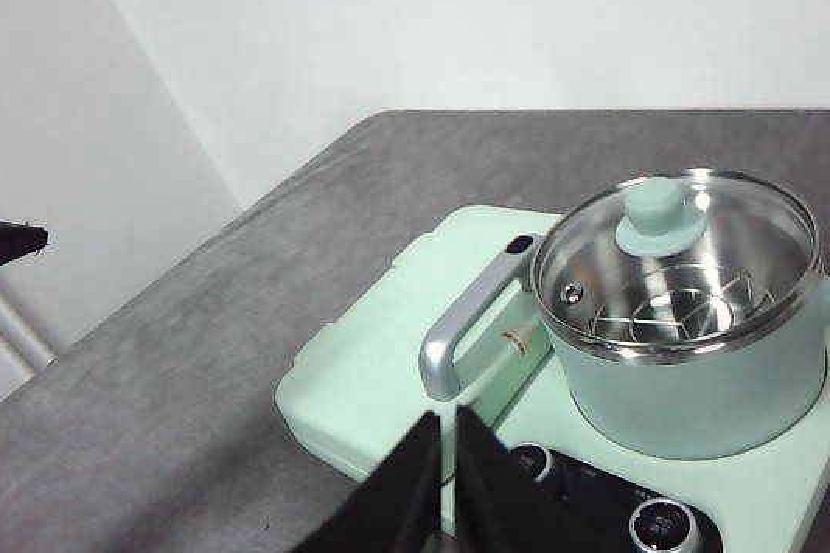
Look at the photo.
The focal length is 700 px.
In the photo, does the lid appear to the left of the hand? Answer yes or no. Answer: No.
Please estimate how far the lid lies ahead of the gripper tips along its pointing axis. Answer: 0.252 m.
